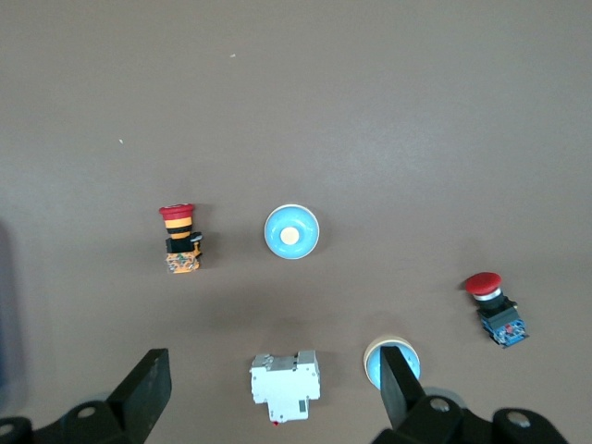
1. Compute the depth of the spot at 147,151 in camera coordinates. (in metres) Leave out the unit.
0.425
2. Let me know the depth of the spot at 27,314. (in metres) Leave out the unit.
0.451
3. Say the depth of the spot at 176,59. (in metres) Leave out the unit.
0.414
